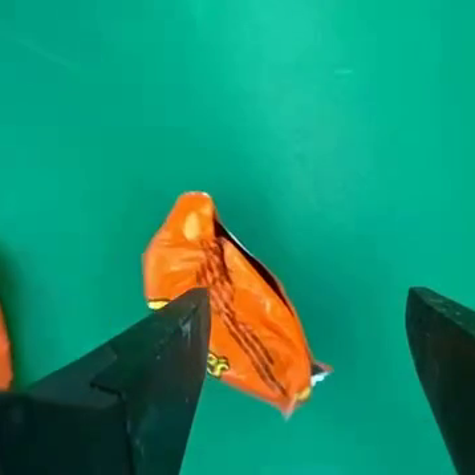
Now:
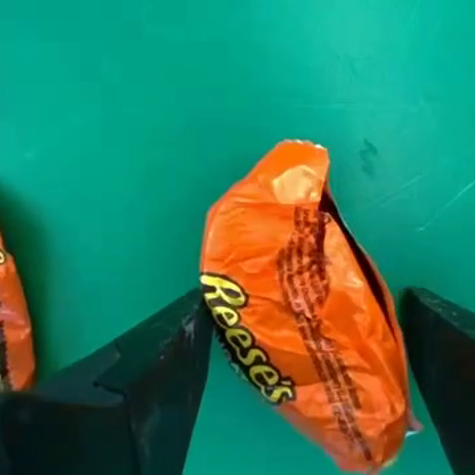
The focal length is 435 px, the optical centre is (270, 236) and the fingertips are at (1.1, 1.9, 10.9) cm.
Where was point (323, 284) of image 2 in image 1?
[231, 287]
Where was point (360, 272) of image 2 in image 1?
[256, 274]
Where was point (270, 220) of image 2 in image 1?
[185, 253]
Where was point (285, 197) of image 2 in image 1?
[191, 234]
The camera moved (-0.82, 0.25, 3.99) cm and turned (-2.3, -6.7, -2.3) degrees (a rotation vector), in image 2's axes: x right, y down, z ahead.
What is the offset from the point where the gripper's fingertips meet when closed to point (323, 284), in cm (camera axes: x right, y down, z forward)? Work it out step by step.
Same point in image 1: (231, 287)
Lens distortion: small
Corrected for the turn = (231, 287) rotated by (2.3, 6.7, 2.3) degrees = (280, 269)
Disparity in x = 280 - 323 = -43 px
Pixels from centre = 280 - 270 = 10 px
Depth = (focal length × move right - pixels from centre × move ahead) / disparity = (435 × (-0.82) - 10 × 3.99) / (-43) = (-356.7 - 39.9) / (-43) = -396.6 / (-43) = 9.2 cm
Right of the camera = (x - centre x) × depth / focal length = (323 - 270) × 9.2 / 435 = 1.1 cm
Down from the camera = (y - centre y) × depth / focal length = (284 - 236) × 9.2 / 435 = 1.0 cm
Offset = (right, down, depth) - fingertips = (1.1, 1.0, 9.2) - (1.1, 1.9, 10.9) = (0.0, -0.9, -1.7) cm
Is that point where the fingertips would close? maybe
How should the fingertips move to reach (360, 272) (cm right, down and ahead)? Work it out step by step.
Same point in image 1: (256, 274)
Lens distortion: small
Corrected for the turn = (256, 274) rotated by (2.3, 6.7, 2.3) degrees = (306, 257)
Disparity in x = 306 - 360 = -54 px
Pixels from centre = 306 - 270 = 36 px
Depth = (focal length × move right - pixels from centre × move ahead) / disparity = (435 × (-0.82) - 36 × 3.99) / (-54) = (-356.7 - 143.64) / (-54) = -500.34 / (-54) = 9.3 cm
Right of the camera = (x - centre x) × depth / focal length = (360 - 270) × 9.3 / 435 = 1.9 cm
Down from the camera = (y - centre y) × depth / focal length = (272 - 236) × 9.3 / 435 = 0.8 cm
Offset = (right, down, depth) - fingertips = (1.9, 0.8, 9.3) - (1.1, 1.9, 10.9) = (0.8, -1.1, -1.6) cm
Is that point where the fingertips would close? maybe
